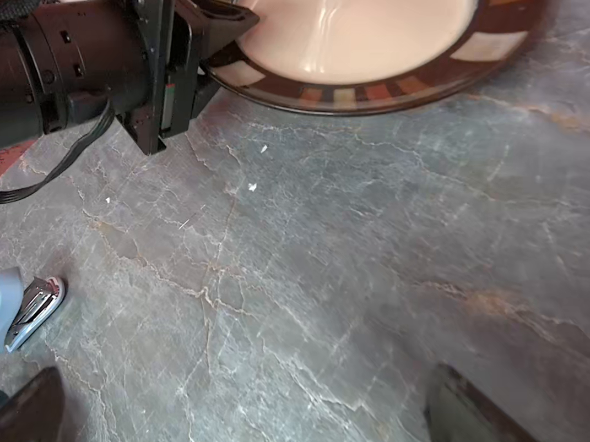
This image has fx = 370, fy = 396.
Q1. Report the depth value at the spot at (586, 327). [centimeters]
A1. 17.7 centimeters

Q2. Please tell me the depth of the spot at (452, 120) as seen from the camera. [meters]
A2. 0.229 meters

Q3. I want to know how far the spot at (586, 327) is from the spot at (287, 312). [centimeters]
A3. 12.9 centimeters

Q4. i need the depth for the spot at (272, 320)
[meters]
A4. 0.216 meters

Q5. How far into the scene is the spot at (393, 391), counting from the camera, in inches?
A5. 7.4 inches

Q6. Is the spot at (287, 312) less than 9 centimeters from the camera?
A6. No

